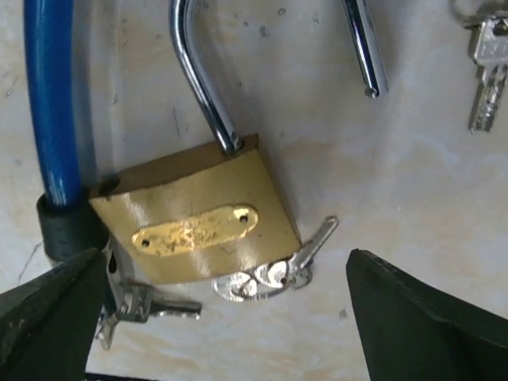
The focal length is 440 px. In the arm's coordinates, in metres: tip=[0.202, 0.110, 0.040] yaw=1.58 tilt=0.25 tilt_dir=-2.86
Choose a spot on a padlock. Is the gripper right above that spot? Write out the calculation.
Padlock: at (192, 211)
Spot straight below the gripper: (232, 235)
Error right in the image: about -0.014 m
Error up in the image: about 0.010 m
Image right, in the arm's axes = (cos(yaw), sin(yaw)) = (cos(1.58), sin(1.58)) = (-0.009, 1.000)
Image up, in the arm's axes = (-sin(yaw), cos(yaw)) = (-1.000, -0.009)
Move = error right * image right + error up * image up = -0.014 * (-0.009, 1.000) + 0.010 * (-1.000, -0.009) = (-0.010, -0.014) m
Target = tip + move = (0.202, 0.110) + (-0.010, -0.014) = (0.192, 0.096) m
Distance to move = sqrt((-0.010)^2 + (-0.014)^2) = 0.017 m
Lined up (within 0.02 m)? 0.017 < 0.02, so yes
